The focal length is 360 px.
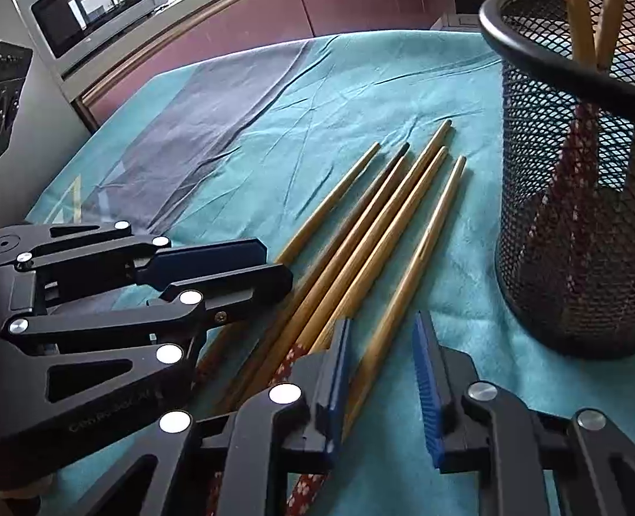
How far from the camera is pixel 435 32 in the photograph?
21.8 centimetres

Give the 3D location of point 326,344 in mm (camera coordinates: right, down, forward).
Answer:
(3, 29, 117)

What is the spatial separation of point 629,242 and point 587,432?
0.135ft

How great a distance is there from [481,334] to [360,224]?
2.52 inches

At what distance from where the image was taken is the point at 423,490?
84 millimetres

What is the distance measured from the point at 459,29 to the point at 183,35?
1847mm

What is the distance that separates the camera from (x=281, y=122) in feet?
0.718

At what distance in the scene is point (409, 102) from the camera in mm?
190

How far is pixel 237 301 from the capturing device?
0.121 metres

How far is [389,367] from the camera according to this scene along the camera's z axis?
0.110m

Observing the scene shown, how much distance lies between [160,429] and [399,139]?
162 mm

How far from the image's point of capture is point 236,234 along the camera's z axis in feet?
0.559

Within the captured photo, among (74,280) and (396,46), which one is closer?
(74,280)

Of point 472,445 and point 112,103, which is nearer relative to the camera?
point 472,445

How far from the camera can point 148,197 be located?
22.5cm

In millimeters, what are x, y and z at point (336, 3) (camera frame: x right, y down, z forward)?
(26, -830, 977)

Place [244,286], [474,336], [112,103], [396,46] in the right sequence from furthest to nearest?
[112,103] → [396,46] → [244,286] → [474,336]

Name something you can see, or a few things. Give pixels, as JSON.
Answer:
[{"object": "microwave", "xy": [94, 0]}]
